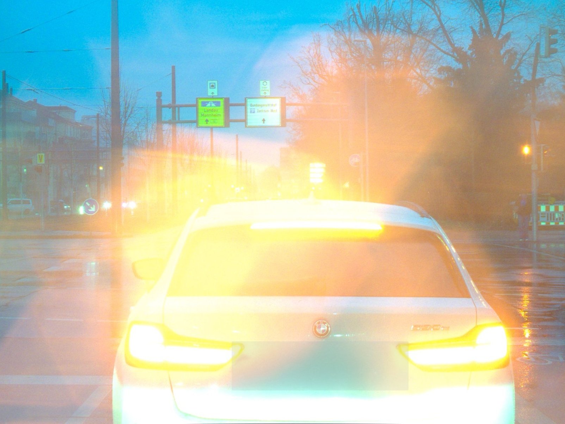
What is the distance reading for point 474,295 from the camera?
495 centimetres

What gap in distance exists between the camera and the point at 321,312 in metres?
4.89

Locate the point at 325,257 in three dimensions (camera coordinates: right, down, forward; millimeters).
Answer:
(176, 185, 4916)

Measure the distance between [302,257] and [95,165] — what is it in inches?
1593

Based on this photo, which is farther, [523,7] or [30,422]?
[523,7]

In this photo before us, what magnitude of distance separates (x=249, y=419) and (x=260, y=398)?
0.10 metres

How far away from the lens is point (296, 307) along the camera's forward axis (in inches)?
191

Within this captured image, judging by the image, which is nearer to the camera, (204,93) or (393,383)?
(393,383)

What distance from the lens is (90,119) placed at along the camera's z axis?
146 feet

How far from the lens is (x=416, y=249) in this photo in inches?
192

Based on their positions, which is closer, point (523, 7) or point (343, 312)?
point (343, 312)

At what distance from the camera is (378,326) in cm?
486

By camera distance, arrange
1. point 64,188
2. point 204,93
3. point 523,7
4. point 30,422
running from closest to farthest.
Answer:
point 30,422 < point 523,7 < point 64,188 < point 204,93

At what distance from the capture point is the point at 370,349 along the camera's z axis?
4859 millimetres

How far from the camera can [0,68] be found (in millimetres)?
48157

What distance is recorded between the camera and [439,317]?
492 centimetres

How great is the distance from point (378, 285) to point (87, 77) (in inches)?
1603

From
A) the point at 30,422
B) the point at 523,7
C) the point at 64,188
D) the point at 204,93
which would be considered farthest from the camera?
the point at 204,93

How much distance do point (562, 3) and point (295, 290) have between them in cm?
1262

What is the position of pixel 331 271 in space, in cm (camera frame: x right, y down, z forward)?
(20, 24, 491)

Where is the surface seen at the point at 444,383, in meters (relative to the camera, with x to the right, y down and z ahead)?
(0.65, 0.69, 4.87)

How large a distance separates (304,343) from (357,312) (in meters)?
0.25

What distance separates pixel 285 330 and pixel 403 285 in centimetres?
51
